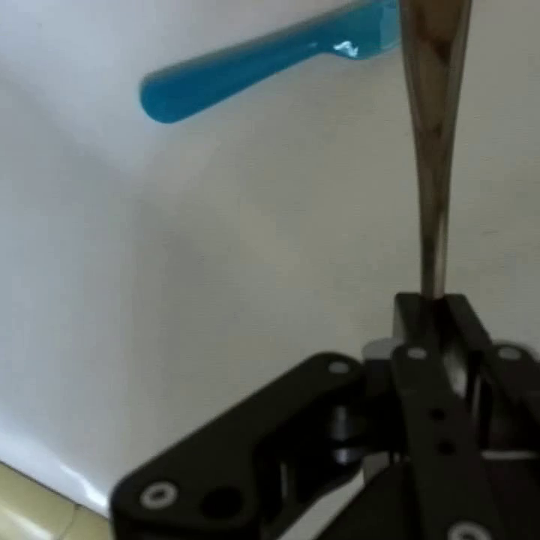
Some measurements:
Roughly how long would you say the handle is?
[a] 9 centimetres
[b] 27 centimetres
[c] 47 centimetres
[d] 16 centimetres
-> [a]
